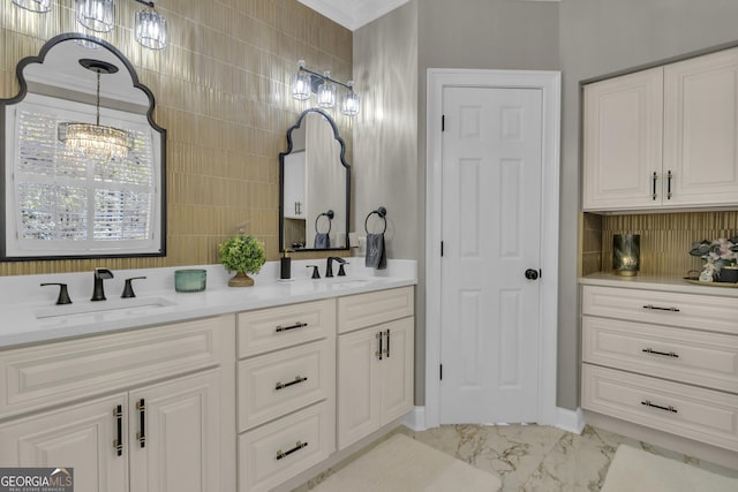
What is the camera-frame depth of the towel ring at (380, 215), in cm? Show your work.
Opposite edges: (381, 206), (381, 233)
True size across the line of sight: about 18.5 cm
Apparent size = 233 - 206 = 27 px
Focal length: about 400 px
Depth = focal length * true size / apparent size = 400 * 18.5 / 27 = 274.1 cm
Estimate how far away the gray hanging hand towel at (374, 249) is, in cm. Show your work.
Opposite edges: (376, 233), (375, 269)
True size across the line of sight: about 23.7 cm
Apparent size = sqrt((376 - 375)^2 + (269 - 233)^2) = 36 px
Depth = focal length * true size / apparent size = 400 * 23.7 / 36 = 263.3 cm
